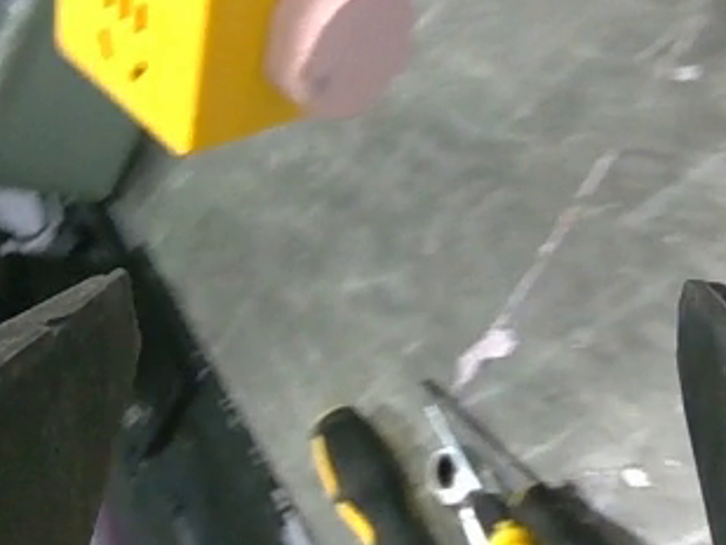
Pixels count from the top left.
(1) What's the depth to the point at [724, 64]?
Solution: 343mm
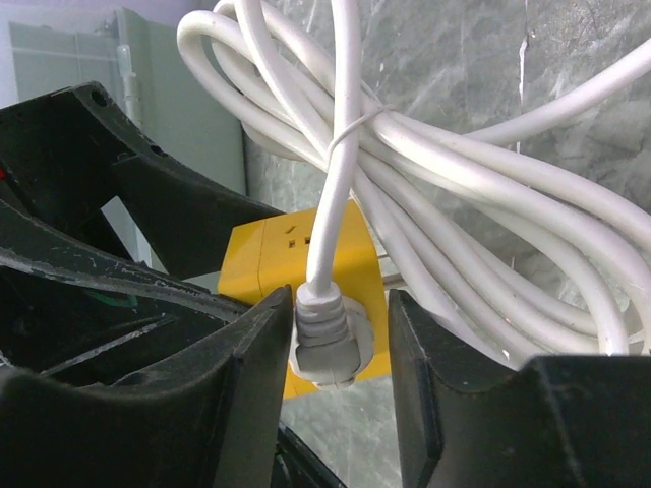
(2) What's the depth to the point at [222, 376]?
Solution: 78mm
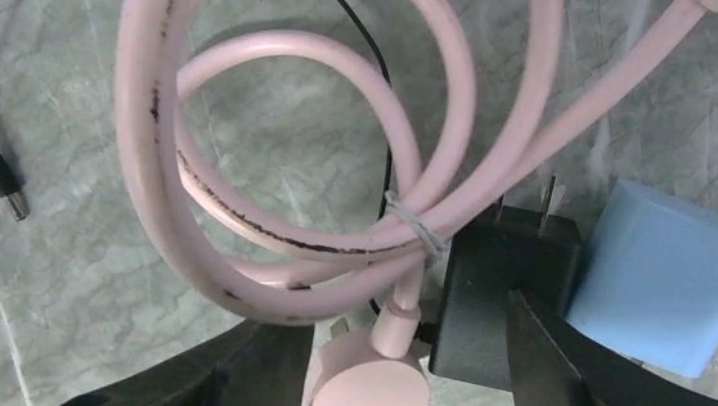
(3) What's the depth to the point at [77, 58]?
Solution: 190mm
